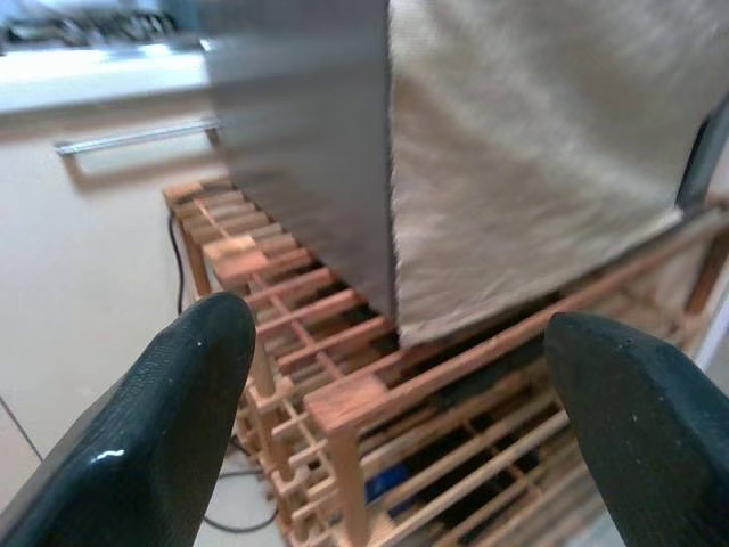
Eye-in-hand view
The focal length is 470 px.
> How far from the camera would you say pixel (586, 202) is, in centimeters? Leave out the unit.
34.2
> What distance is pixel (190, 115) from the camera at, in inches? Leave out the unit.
25.2
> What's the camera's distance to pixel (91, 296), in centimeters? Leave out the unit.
66.3
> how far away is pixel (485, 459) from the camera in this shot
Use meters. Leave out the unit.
0.472
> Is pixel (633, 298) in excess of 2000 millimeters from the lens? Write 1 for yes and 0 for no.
0
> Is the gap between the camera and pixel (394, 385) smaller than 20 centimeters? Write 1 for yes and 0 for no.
0
